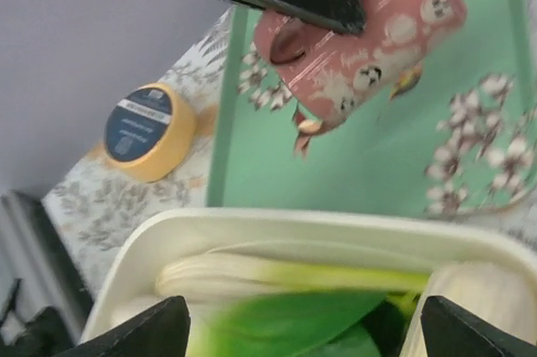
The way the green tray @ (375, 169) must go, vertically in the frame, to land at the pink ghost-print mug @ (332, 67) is up.
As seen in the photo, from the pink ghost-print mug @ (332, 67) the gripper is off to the left.
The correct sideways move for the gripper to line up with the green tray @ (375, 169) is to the right.
